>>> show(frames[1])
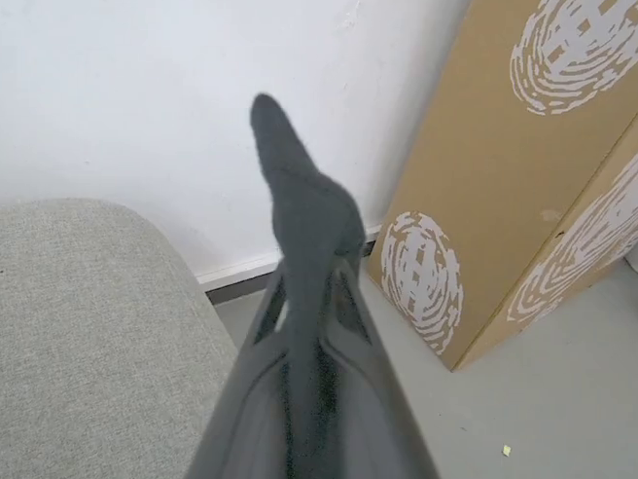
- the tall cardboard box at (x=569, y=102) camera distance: 503mm
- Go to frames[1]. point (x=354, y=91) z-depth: 645mm
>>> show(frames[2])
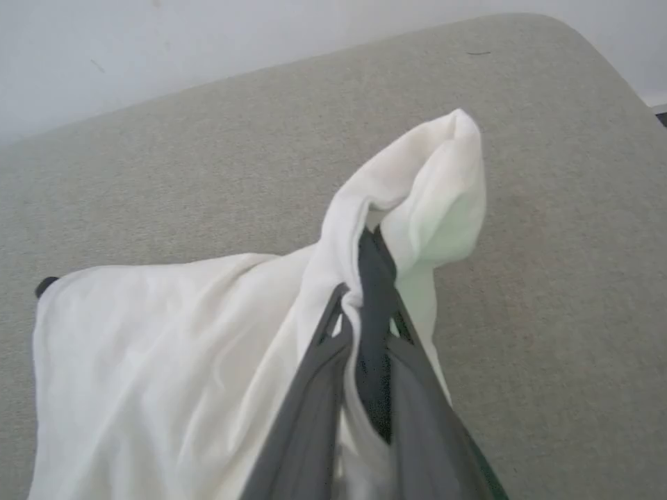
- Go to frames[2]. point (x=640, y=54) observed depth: 480mm
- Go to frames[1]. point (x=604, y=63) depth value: 462mm
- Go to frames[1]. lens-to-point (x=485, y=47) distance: 568mm
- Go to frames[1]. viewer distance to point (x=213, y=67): 512mm
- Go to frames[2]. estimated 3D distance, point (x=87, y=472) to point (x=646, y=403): 279mm
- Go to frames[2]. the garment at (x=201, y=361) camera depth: 180mm
